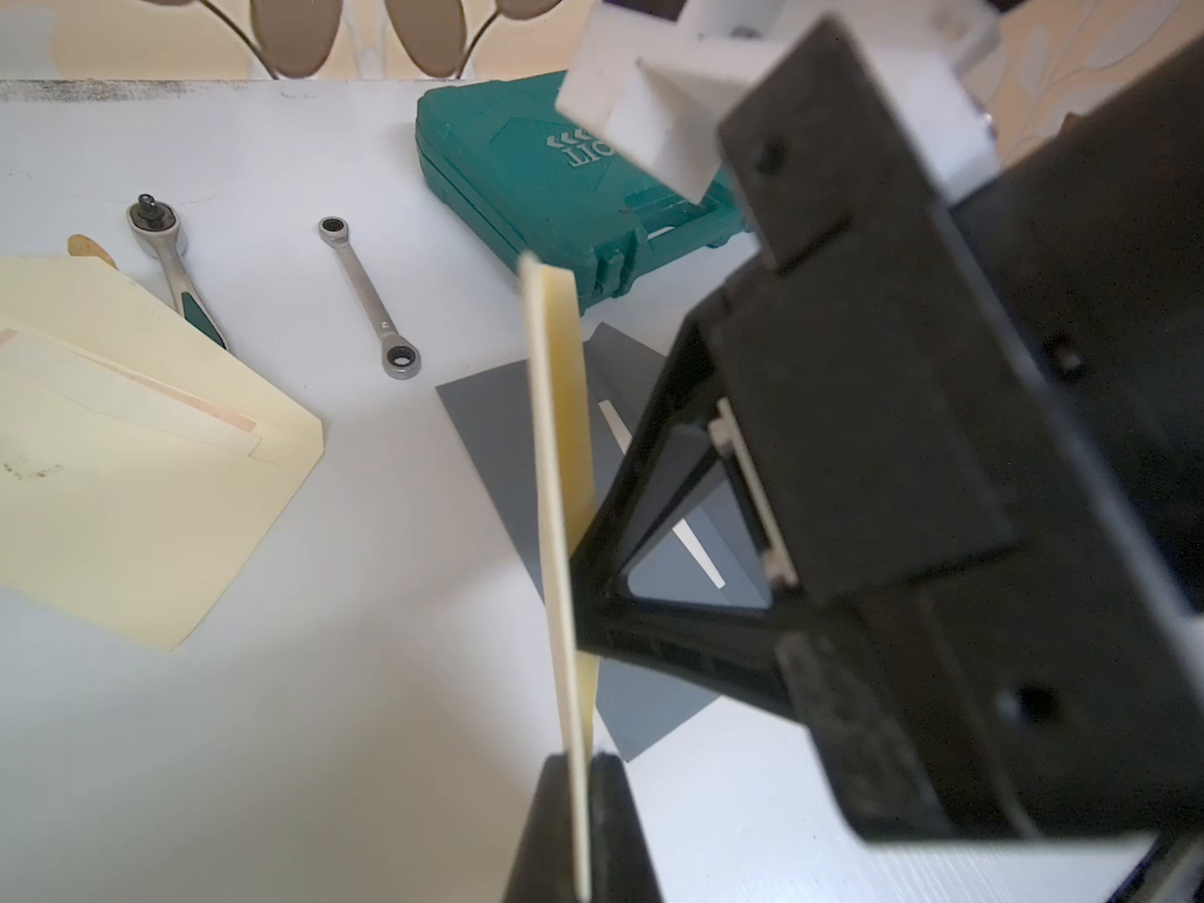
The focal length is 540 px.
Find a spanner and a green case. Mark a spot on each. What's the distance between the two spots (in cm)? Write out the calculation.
Spanner: pixel (401, 358), depth ≈ 33.1 cm
Green case: pixel (529, 178), depth ≈ 36.1 cm
Offset in the image plane ≈ 14.2 cm
Depth offset = 36.1 - 33.1 = 3.0 cm
Total distance = √(offset in the image plane² + depth offset²) = √(14.2² + 3.0²) = 14.5 cm
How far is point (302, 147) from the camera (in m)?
0.412
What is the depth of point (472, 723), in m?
0.237
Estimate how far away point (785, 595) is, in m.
0.074
